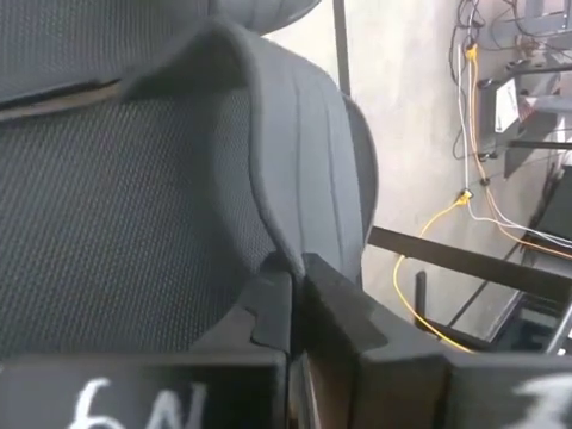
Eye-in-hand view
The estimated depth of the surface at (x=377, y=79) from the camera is 196 cm.
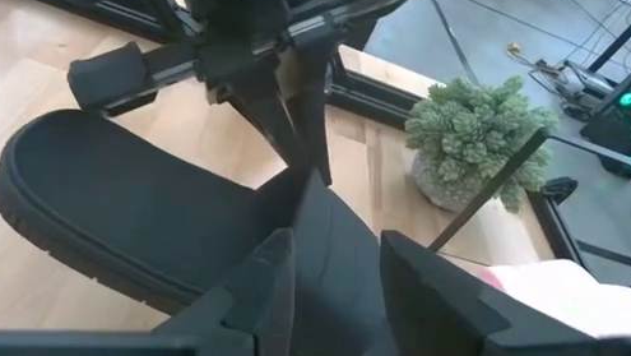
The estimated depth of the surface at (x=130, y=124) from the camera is 39 cm.
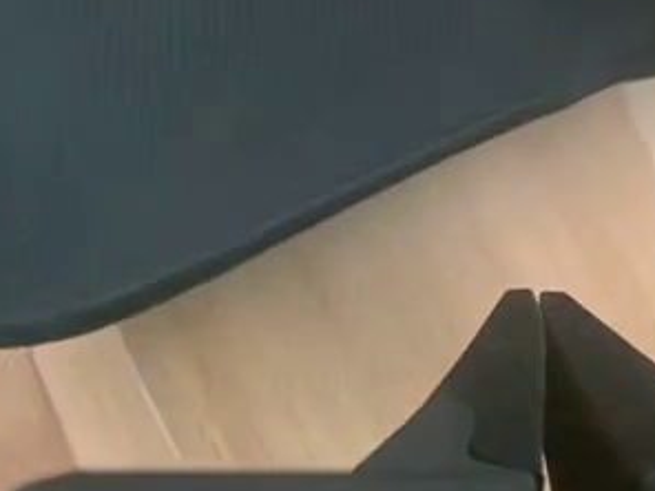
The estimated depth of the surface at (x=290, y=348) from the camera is 19 cm.
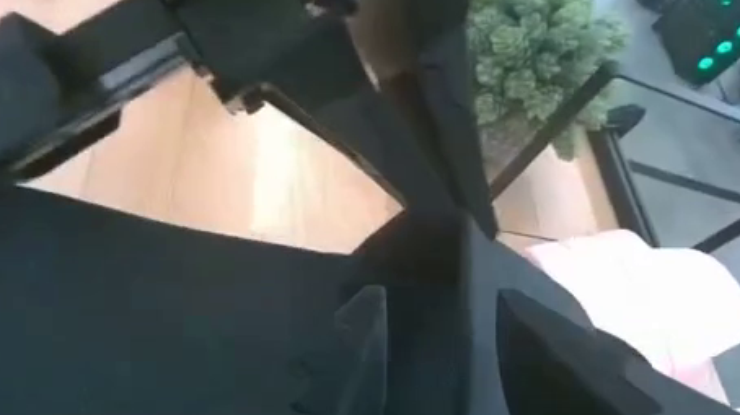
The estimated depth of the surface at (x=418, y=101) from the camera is 14 cm.
